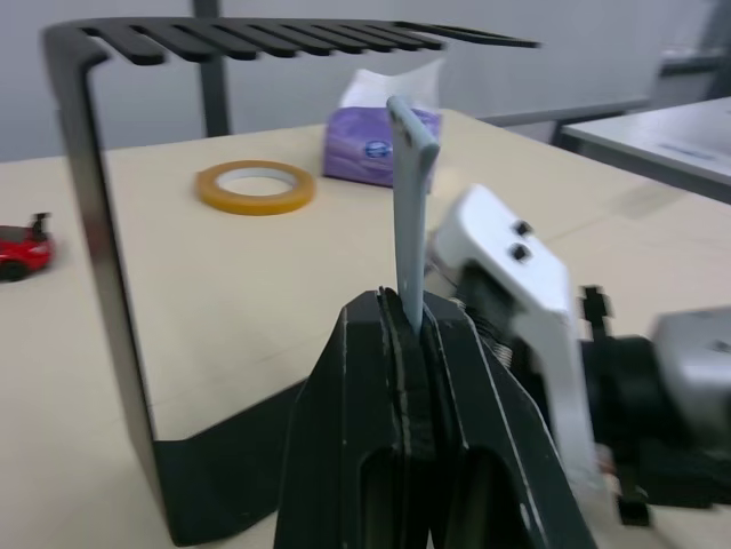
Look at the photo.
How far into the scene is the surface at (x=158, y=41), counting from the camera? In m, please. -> Depth: 0.096 m.
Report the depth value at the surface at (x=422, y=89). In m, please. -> It's about 0.503 m away.
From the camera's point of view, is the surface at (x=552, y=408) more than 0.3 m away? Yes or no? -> no
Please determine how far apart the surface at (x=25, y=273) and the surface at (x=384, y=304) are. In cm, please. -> 33.1 cm or so.
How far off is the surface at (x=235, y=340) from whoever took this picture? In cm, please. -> Close to 27.2 cm.
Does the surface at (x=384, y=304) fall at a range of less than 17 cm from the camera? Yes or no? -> yes
